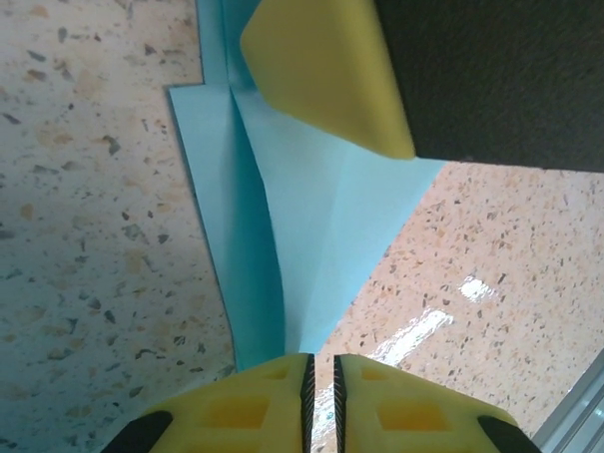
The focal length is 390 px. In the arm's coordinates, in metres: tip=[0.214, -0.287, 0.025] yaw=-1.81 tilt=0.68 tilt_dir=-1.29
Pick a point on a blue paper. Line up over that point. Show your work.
Blue paper: pixel (333, 200)
Going straight down, the gripper lands at: (292, 347)
Error right in the image ≈ 0.013 m
Error up in the image ≈ 0.039 m
Image right, in the arm's axes = (cos(yaw), sin(yaw)) = (cos(-1.81), sin(-1.81)) = (-0.237, -0.972)
Image up, in the arm's axes = (-sin(yaw), cos(yaw)) = (0.972, -0.237)
Move = error right · image right + error up · image up = 0.013 · (-0.237, -0.972) + 0.039 · (0.972, -0.237) = (0.035, -0.022) m
Goal = tip + move = (0.214, -0.287) + (0.035, -0.022) = (0.249, -0.309) m
Length of the move = √(0.035² + (-0.022)²) = 0.041 m
Lined up before moving (within 0.02 m)? 0.041 ≥ 0.02, so no
